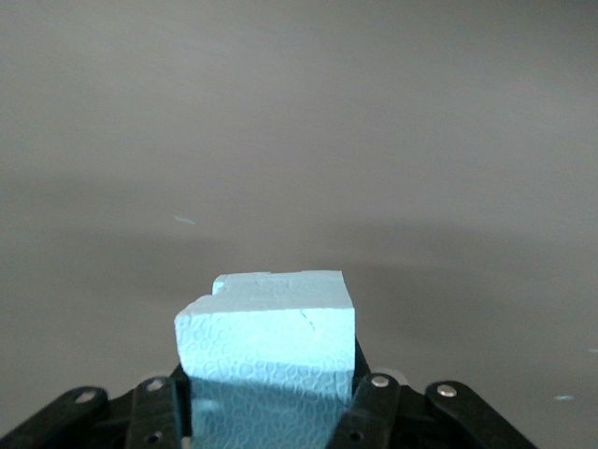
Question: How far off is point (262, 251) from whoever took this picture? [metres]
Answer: Looks like 0.345 metres.

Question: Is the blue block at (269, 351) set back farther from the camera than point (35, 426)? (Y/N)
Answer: Y.

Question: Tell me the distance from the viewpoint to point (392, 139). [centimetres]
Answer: Close to 31.4 centimetres.

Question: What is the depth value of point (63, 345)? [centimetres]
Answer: I'd estimate 38.2 centimetres.

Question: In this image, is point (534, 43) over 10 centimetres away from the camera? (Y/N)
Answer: Y.

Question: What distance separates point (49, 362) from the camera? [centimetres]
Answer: Close to 38.8 centimetres.

